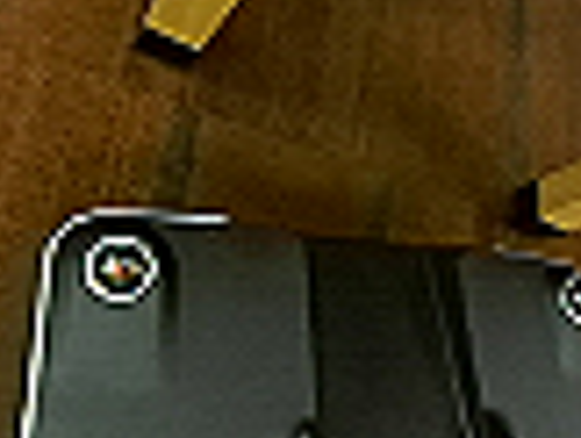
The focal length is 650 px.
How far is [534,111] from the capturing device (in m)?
1.250

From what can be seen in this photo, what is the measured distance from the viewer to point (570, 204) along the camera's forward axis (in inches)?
40.91

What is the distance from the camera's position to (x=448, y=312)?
0.710 m

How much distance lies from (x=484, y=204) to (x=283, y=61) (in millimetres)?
433

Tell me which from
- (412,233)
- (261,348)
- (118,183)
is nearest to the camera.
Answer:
(261,348)

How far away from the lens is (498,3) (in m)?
1.297

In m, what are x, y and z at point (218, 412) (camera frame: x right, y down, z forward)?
(-0.057, 0.160, 0.564)

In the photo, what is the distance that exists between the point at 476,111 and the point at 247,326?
0.768 meters

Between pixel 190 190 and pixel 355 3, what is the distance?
0.475 m

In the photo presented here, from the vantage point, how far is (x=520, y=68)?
126.7 cm

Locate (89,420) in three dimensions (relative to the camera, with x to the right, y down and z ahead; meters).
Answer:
(-0.148, 0.151, 0.530)

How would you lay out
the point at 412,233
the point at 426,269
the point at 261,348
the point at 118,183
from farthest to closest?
1. the point at 412,233
2. the point at 118,183
3. the point at 426,269
4. the point at 261,348

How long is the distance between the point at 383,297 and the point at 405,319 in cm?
3.3

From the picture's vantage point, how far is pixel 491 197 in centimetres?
114.5

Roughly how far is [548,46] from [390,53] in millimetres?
424

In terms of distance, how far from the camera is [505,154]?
118.5 cm

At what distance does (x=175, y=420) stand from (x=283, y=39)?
0.675 meters

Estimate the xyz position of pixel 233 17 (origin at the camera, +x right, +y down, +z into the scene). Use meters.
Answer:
(-0.085, -0.310, 1.019)

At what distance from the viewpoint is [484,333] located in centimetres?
69.5

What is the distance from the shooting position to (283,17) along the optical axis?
3.486 feet

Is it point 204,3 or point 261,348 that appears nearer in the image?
point 261,348

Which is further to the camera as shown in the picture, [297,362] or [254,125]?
[254,125]
